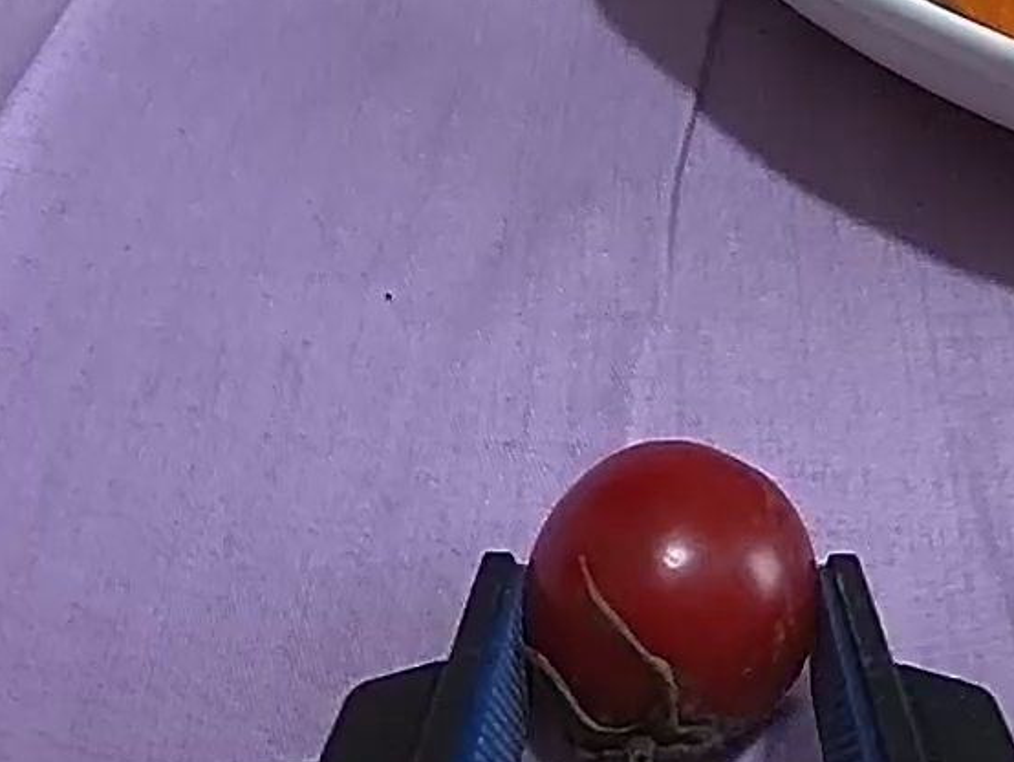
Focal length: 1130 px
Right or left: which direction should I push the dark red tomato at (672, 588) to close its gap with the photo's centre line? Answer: Left.
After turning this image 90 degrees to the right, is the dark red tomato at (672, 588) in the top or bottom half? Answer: Bottom.
